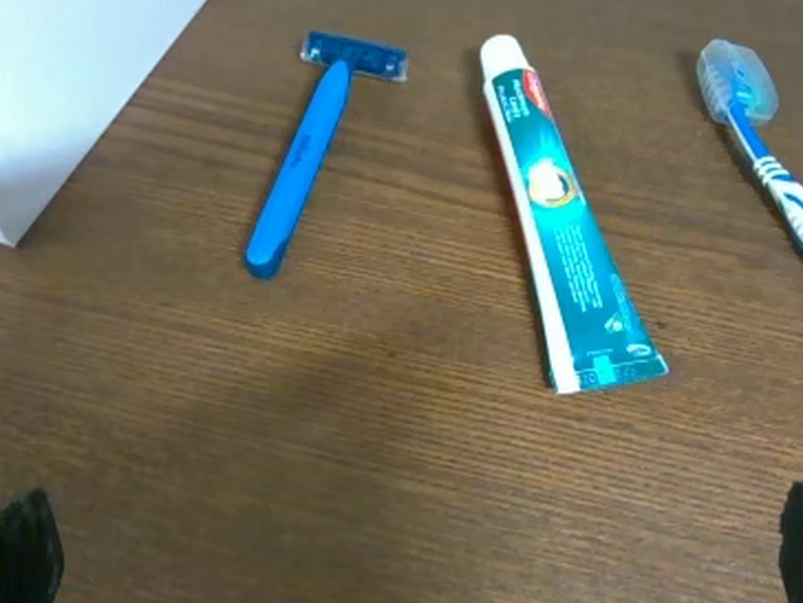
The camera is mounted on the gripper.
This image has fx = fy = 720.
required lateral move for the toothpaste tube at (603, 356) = right
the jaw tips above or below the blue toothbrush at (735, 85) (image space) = below
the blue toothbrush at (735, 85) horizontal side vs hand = right
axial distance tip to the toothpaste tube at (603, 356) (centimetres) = 11
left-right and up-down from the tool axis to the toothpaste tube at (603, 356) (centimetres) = 6 to the right and 4 down
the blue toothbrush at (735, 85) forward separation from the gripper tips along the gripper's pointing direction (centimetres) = 22
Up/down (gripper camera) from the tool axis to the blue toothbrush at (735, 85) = up
